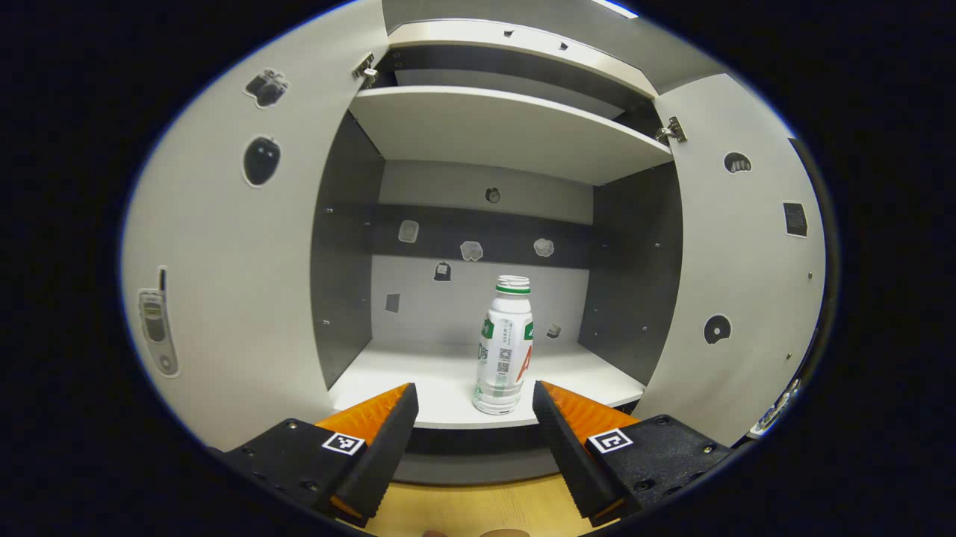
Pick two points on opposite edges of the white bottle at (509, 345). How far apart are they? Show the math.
Actual size ≈ 6.2 cm
Endpoints: (479, 342), (532, 348)
Size in the image = √((532 − 479)² + (348 − 342)²) = 53 px
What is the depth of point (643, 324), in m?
0.34
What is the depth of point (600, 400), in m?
0.29
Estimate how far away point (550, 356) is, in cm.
48.3
